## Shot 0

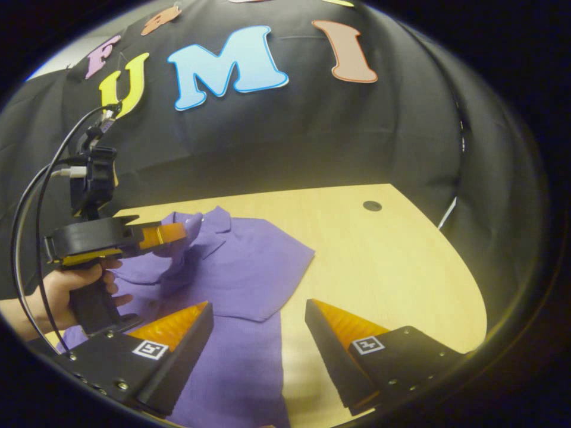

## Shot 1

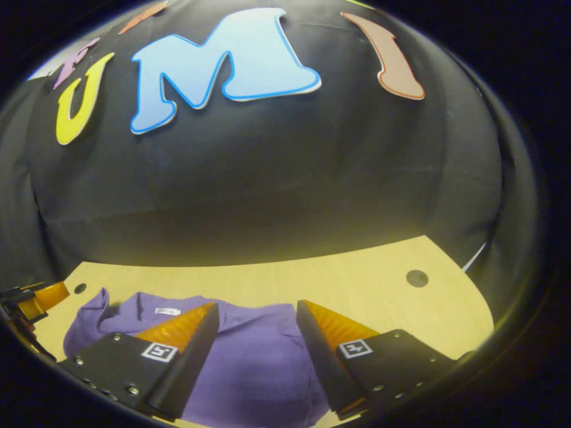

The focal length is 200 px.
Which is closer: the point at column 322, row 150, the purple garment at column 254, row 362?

The purple garment at column 254, row 362

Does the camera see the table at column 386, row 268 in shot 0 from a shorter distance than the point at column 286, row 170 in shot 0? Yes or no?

Yes

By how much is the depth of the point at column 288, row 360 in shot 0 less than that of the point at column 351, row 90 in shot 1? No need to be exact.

3 inches

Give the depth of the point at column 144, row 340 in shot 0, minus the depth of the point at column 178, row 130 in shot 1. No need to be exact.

-8 inches

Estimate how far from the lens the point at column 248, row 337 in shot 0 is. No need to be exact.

8 inches

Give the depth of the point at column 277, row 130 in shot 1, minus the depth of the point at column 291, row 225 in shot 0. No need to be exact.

-7 inches

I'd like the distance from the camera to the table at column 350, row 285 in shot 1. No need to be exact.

13 inches

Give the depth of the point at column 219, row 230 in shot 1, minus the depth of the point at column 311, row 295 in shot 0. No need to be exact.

3 inches

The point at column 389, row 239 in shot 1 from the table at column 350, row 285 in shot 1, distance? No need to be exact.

7 inches

